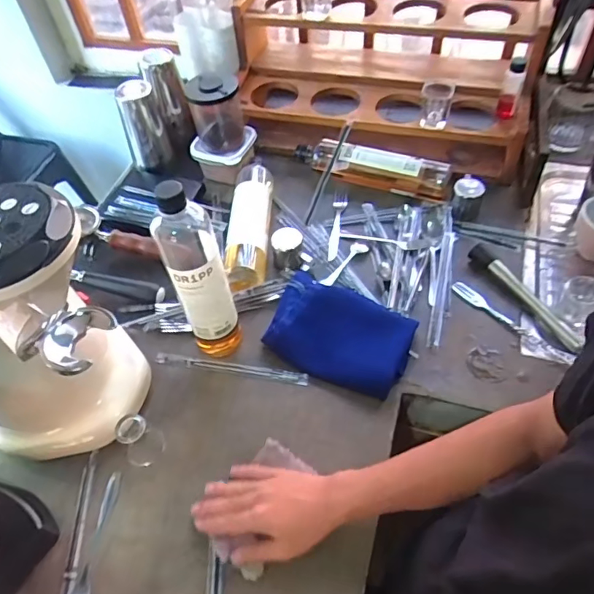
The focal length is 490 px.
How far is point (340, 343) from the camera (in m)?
0.66
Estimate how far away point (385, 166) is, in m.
0.85
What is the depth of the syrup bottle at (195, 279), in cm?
59.6
